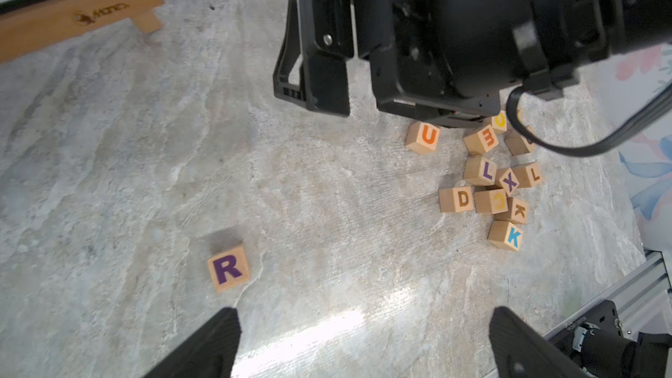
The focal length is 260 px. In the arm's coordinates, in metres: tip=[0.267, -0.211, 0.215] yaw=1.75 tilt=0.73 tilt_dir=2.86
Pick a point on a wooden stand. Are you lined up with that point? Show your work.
Wooden stand: at (56, 11)
Where the gripper would land if it went straight down: (295, 250)
Offset right in the picture ≈ -0.178 m
Offset up in the picture ≈ 0.167 m
Picture right, in the arm's axes = (cos(yaw), sin(yaw)) = (cos(1.75), sin(1.75)) = (-0.178, 0.984)
Picture up, in the arm's axes = (-sin(yaw), cos(yaw)) = (-0.984, -0.178)
Move = offset right * picture right + offset up * picture up = -0.178 * (-0.178, 0.984) + 0.167 * (-0.984, -0.178) = (-0.133, -0.205) m
New position = tip + move = (0.267, -0.211) + (-0.133, -0.205) = (0.134, -0.416) m
Length of the move = sqrt((-0.133)^2 + (-0.205)^2) = 0.244 m
Lined up (within 0.02 m)? 0.244 >= 0.02, so no
